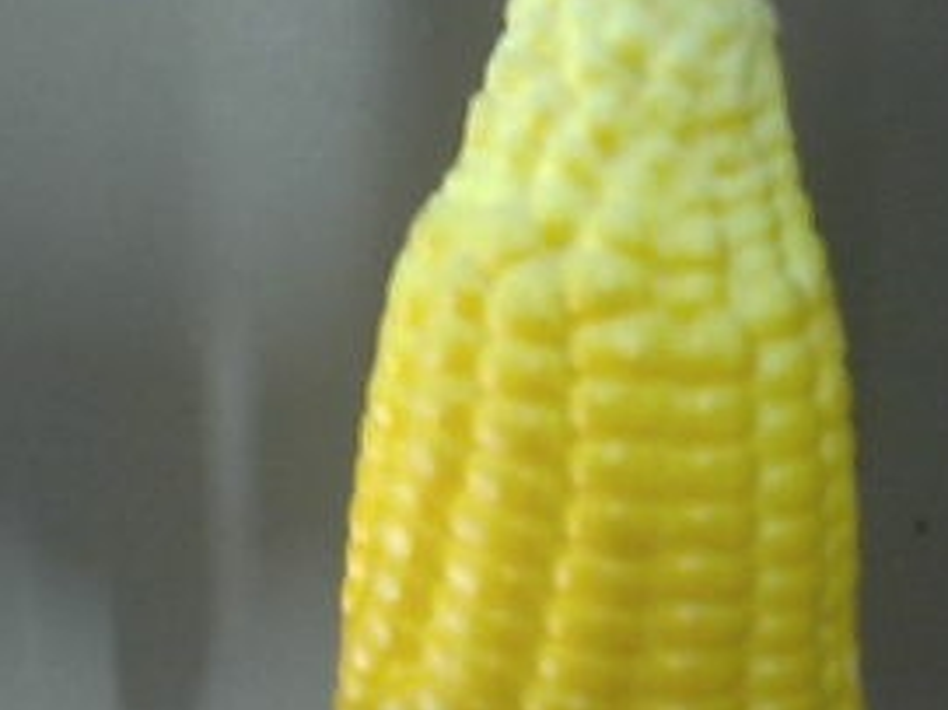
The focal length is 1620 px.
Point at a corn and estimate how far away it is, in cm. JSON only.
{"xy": [589, 589], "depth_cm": 11.6}
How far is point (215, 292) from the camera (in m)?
0.164
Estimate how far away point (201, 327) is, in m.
0.165
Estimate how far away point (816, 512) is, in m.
0.121
